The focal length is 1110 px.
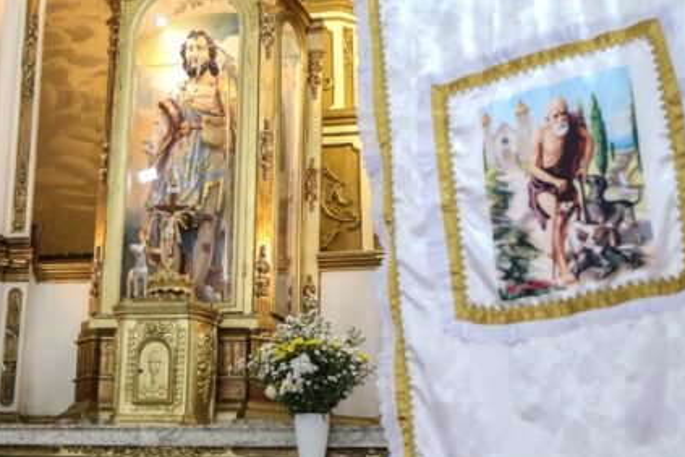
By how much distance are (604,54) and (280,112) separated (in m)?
4.20

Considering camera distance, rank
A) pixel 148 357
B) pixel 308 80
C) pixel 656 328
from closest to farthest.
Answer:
pixel 656 328 → pixel 148 357 → pixel 308 80

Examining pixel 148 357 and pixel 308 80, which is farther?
pixel 308 80

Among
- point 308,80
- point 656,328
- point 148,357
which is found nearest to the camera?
point 656,328

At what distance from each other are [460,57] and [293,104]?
4.04 meters

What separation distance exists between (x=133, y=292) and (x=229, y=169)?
0.99 m

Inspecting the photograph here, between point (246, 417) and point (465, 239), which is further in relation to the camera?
point (246, 417)

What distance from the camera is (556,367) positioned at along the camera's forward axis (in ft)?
9.66

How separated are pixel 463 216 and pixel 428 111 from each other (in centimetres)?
35

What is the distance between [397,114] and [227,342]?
3383 millimetres

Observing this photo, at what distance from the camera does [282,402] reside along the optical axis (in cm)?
528

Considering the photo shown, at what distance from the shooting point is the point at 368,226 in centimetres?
759

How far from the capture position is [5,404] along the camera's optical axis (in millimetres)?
7530

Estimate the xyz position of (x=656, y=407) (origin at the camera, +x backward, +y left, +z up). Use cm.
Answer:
(-279, -77, -44)

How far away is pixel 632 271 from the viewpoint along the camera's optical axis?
2.92 metres

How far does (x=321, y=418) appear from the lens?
5.22m

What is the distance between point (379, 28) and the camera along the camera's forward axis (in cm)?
350

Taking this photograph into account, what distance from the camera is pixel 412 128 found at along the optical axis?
3364mm

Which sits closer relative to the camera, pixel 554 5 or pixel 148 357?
pixel 554 5

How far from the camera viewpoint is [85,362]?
7.07m

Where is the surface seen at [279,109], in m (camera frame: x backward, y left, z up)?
(-7.02, 0.40, 0.76)

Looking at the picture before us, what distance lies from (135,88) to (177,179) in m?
0.73

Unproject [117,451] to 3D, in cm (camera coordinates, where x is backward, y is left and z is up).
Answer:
(-560, 114, -113)
